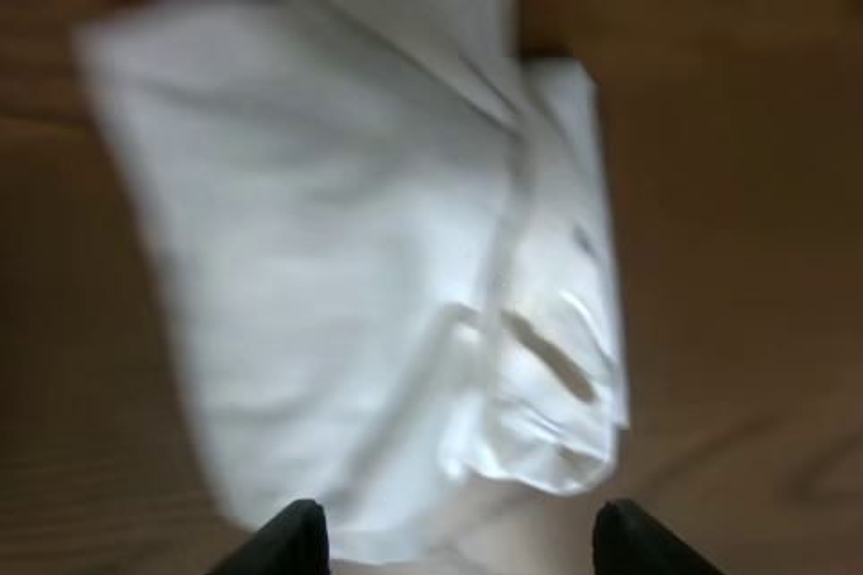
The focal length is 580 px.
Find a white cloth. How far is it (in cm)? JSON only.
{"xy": [360, 163], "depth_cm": 23.7}
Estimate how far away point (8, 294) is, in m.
0.240
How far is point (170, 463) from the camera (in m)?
0.265
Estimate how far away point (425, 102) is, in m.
0.245
